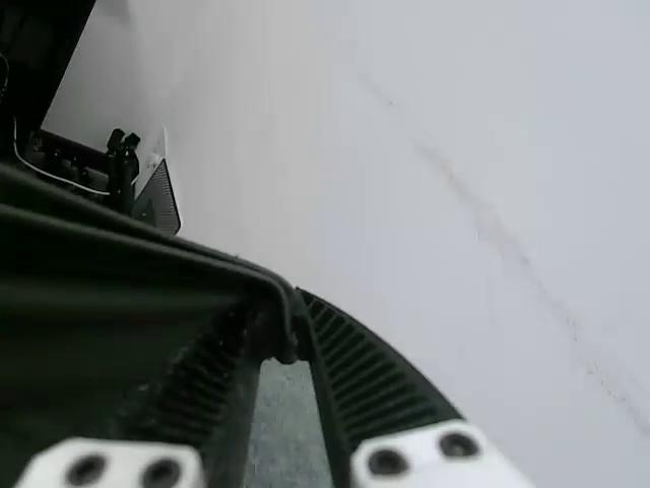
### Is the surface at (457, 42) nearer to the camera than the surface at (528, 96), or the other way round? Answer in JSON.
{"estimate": "surface at (528, 96)"}

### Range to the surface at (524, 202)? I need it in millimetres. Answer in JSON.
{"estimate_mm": 413}

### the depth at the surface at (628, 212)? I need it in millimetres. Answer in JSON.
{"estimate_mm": 355}

